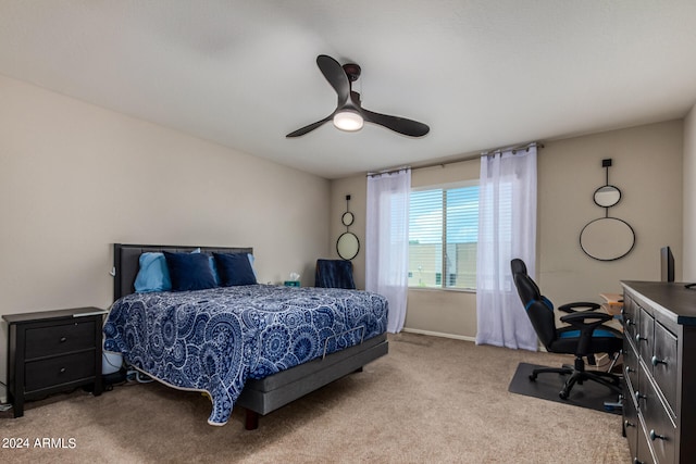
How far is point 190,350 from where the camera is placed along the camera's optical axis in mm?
2301

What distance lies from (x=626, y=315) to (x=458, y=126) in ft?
7.72

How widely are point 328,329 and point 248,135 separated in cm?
257

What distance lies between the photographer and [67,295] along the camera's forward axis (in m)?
3.04

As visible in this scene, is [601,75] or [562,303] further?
[562,303]

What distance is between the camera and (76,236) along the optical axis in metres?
3.10

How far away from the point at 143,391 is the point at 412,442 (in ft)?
7.51

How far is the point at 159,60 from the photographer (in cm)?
247

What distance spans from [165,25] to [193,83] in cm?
73

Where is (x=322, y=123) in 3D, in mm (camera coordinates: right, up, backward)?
(-200, 850, -2678)

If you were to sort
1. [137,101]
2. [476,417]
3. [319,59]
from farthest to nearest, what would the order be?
1. [137,101]
2. [476,417]
3. [319,59]

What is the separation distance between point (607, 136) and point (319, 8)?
361 cm

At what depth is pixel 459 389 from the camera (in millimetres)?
3002

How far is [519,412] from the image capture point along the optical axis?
2.56m

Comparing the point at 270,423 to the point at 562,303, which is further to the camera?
the point at 562,303

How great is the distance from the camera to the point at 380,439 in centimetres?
218

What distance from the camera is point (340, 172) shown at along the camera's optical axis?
5.72 meters

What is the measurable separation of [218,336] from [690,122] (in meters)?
4.51

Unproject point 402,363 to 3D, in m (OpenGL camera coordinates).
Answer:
(0.59, -1.43, -3.71)

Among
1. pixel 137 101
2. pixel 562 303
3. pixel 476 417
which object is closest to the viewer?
pixel 476 417

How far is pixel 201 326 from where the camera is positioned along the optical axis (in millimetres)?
2287

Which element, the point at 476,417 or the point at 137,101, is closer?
the point at 476,417

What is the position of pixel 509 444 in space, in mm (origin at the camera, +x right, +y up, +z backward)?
(1001, -1321, -2125)
